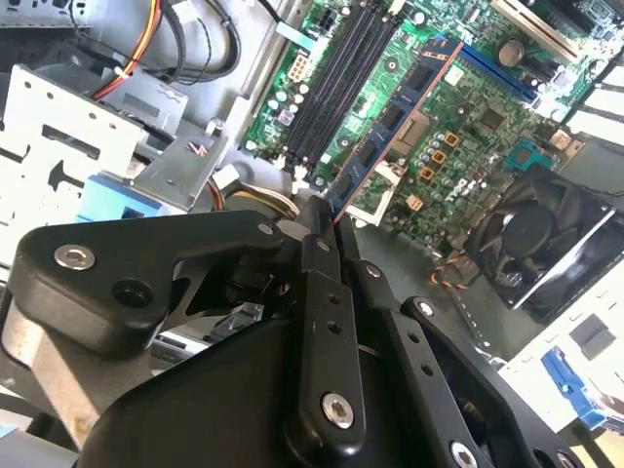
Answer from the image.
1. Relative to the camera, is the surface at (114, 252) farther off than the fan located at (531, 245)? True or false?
False.
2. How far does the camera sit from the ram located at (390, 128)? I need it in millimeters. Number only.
142
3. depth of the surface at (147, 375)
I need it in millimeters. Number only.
67
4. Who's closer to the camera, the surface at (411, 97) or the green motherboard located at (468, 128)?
surface at (411, 97)
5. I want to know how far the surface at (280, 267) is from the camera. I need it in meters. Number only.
0.106
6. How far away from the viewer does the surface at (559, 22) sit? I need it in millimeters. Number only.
302
